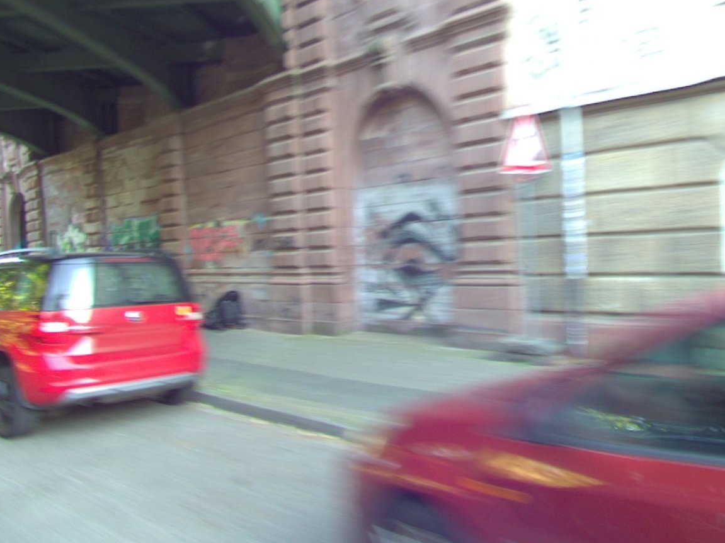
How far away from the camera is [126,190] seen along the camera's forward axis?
15.8m

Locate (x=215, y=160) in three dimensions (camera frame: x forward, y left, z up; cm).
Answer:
(1279, 286, 214)

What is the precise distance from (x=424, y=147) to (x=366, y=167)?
1294mm

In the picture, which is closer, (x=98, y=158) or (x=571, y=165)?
(x=571, y=165)

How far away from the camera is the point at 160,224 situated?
1423cm

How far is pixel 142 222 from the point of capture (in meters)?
15.3

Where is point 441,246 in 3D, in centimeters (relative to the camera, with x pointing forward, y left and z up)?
(926, -119, 35)

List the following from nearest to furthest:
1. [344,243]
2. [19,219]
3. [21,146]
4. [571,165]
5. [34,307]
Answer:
[34,307] → [571,165] → [344,243] → [21,146] → [19,219]

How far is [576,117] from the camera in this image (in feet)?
23.4

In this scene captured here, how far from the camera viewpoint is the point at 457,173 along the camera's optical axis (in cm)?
896

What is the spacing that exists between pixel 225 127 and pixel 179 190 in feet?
6.65

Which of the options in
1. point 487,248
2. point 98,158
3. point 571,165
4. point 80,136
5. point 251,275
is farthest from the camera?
point 80,136

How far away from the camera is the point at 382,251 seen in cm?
1013

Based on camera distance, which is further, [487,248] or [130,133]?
[130,133]

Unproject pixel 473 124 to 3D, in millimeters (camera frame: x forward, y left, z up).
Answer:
(8092, -1460, 1880)

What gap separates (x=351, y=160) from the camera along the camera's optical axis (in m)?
10.3

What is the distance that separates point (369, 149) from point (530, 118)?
12.2 ft

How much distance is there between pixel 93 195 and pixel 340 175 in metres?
9.27

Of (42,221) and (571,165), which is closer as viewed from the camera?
(571,165)

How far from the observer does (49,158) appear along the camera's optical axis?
19247mm

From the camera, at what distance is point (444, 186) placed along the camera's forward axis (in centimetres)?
917

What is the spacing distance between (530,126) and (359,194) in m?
4.03

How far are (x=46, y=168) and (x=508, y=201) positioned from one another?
16.4 meters
